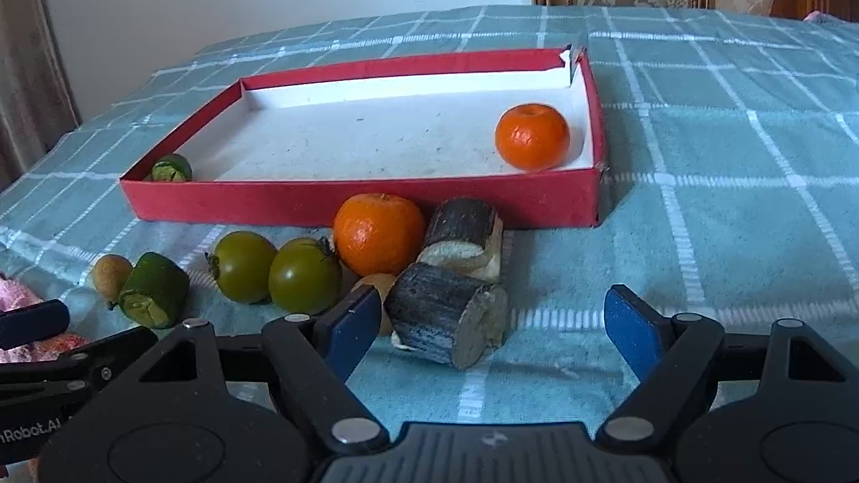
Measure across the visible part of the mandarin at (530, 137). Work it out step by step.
True size: about 4.4 cm
Endpoints: (494, 137), (570, 137)
Apparent size = 570 - 494 = 76 px
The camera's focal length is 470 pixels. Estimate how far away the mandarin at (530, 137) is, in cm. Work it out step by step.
Distance = focal length * true size / apparent size = 470 * 4.4 / 76 = 27.2 cm
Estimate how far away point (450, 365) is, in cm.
15.5
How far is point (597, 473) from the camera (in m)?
0.048
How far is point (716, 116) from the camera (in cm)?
32.7
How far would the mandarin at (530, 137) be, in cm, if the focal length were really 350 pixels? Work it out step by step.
Distance = focal length * true size / apparent size = 350 * 4.4 / 76 = 20.3 cm
